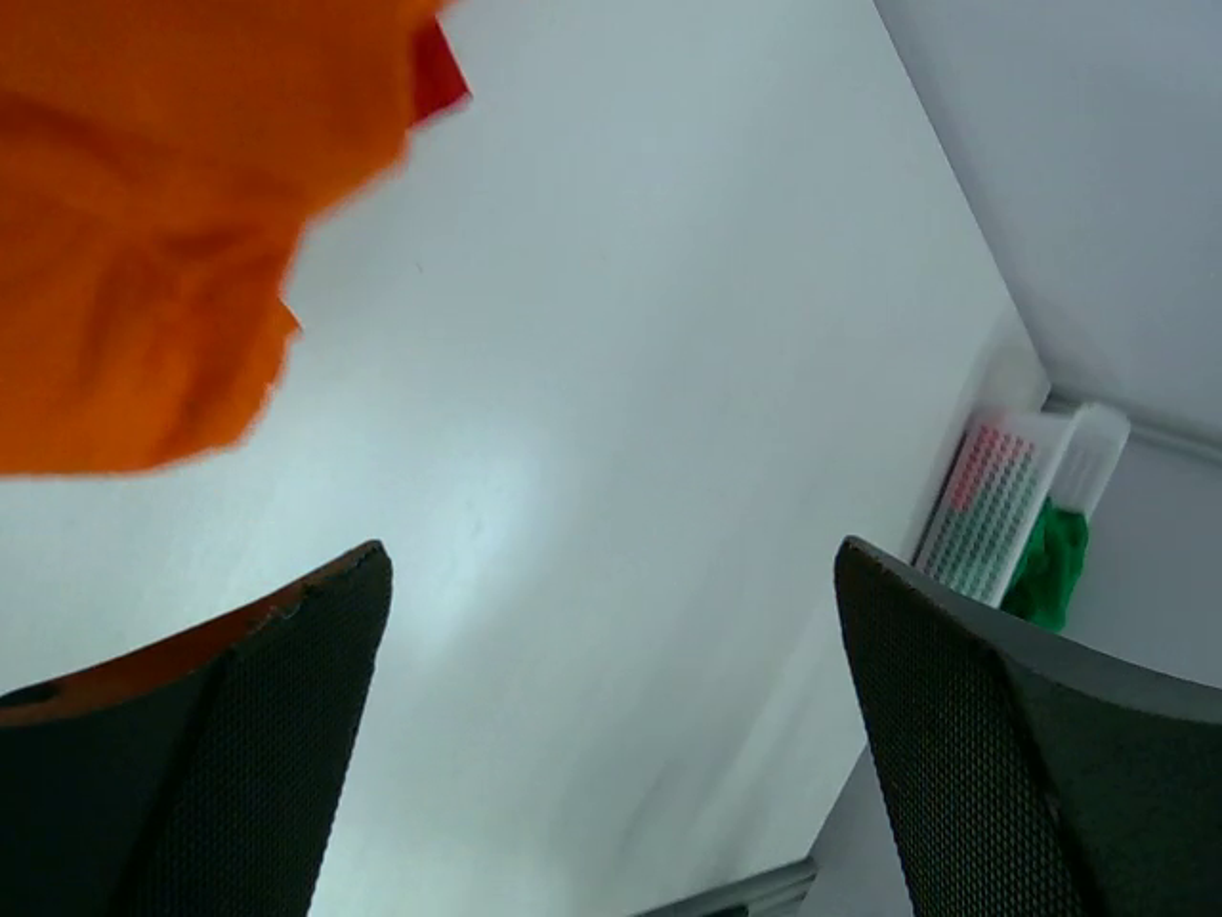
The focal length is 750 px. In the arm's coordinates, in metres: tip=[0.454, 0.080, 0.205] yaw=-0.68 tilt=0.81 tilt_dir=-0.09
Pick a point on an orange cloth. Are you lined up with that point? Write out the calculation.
Orange cloth: pixel (180, 132)
Going straight down, the gripper lands at: (272, 337)
Offset right in the image ≈ -0.033 m
Offset up in the image ≈ 0.075 m
Image right, in the arm's axes = (cos(yaw), sin(yaw)) = (cos(-0.68), sin(-0.68)) = (0.778, -0.629)
Image up, in the arm's axes = (-sin(yaw), cos(yaw)) = (0.629, 0.778)
Move = offset right × image right + offset up × image up = -0.033 × (0.778, -0.629) + 0.075 × (0.629, 0.778) = (0.022, 0.079) m
New position = tip + move = (0.454, 0.080) + (0.022, 0.079) = (0.476, 0.159) m
Distance to move = √(0.022² + 0.079²) = 0.082 m
Lined up (within 0.02 m)? 0.082 ≥ 0.02, so no
